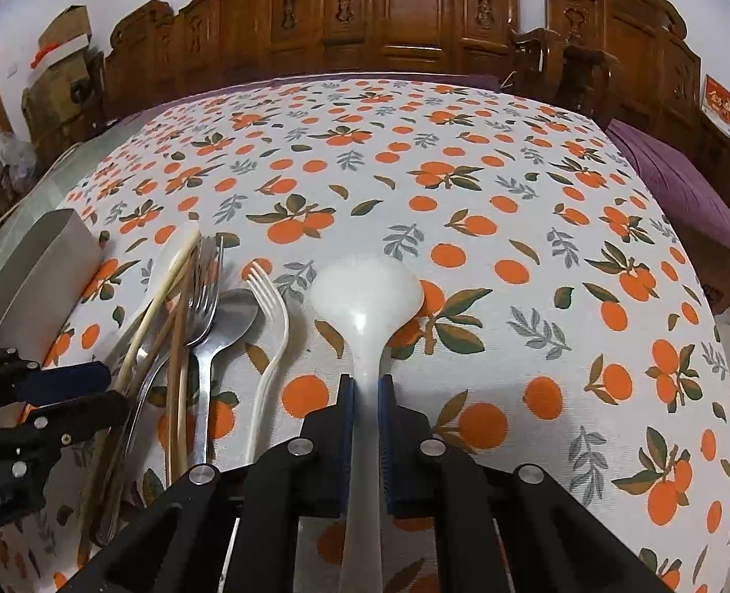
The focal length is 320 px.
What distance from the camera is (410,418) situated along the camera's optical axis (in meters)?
0.094

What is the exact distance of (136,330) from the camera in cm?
15.7

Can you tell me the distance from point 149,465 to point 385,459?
12.2 centimetres

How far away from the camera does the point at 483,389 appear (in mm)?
131

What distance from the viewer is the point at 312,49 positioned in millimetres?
901

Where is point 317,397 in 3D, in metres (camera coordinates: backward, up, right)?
(-0.134, -0.044, -0.021)

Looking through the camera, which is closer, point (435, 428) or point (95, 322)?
point (435, 428)

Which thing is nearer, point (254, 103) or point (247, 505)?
point (247, 505)

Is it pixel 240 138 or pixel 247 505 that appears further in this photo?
pixel 240 138

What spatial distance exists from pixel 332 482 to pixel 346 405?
3.2 cm

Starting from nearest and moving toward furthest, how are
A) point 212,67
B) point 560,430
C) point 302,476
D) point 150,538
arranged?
1. point 150,538
2. point 302,476
3. point 560,430
4. point 212,67

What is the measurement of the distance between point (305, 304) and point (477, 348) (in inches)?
3.55

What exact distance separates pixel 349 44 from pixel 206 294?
114.9 cm

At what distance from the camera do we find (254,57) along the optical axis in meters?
0.952

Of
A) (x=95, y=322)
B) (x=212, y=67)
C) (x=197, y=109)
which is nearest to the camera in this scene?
(x=95, y=322)

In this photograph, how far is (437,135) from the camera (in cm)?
28.7

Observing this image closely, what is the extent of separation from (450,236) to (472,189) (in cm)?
6.1

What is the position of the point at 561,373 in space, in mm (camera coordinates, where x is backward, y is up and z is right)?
(-131, -37, 96)

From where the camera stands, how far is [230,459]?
0.117m

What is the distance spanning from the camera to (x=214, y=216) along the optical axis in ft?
0.737

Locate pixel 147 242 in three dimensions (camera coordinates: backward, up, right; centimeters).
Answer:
(-21.6, 4.6, -18.0)

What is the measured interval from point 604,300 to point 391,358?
138 mm

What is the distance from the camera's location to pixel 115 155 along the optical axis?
404 millimetres
